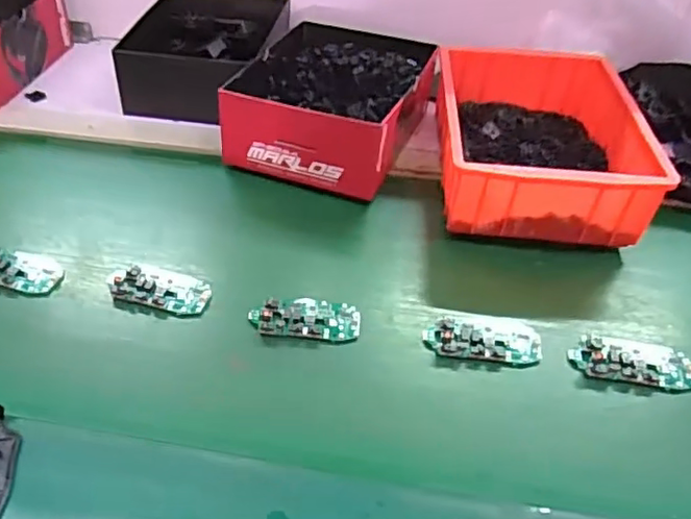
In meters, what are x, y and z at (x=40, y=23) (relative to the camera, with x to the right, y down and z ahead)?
(-0.437, -0.336, 0.874)

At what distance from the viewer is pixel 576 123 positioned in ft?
2.76

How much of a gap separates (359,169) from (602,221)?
248 mm

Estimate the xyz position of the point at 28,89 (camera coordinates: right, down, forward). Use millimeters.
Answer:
(-442, -237, 843)

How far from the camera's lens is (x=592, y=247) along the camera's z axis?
670 millimetres

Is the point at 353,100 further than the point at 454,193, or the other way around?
the point at 353,100

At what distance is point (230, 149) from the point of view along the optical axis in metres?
0.71

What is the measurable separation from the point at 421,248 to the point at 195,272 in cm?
23.9

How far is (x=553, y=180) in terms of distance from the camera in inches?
24.49

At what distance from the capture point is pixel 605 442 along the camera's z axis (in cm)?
52.2

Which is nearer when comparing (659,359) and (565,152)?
(659,359)

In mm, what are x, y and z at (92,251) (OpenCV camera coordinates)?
(-260, -8, 615)

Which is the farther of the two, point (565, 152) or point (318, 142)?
point (565, 152)

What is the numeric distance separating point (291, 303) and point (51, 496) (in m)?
0.26

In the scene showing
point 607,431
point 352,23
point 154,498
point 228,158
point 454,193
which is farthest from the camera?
point 352,23

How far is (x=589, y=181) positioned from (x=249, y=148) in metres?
0.35

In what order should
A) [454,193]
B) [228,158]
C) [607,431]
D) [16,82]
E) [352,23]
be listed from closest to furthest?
[607,431] < [454,193] < [228,158] < [16,82] < [352,23]

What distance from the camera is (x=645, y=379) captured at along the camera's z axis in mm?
541

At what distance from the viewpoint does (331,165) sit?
68.7cm

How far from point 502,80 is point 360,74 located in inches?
7.67

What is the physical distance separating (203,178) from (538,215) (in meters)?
0.38

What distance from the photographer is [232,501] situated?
1.374ft

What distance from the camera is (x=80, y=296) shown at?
1.847 ft
